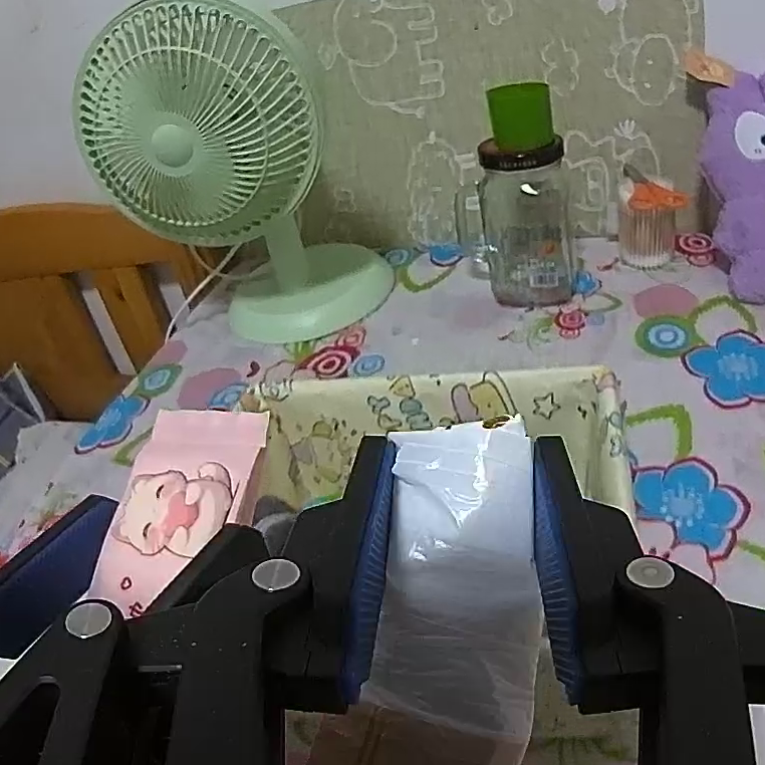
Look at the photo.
> Looking at the gripper camera image, is the green cap at (522,108) narrower than 95 millimetres?
A: No
B: Yes
B
> The camera is staying still. Which way should the green cap at (522,108) move so it's centred from side to side in the photo?
A: left
B: right
A
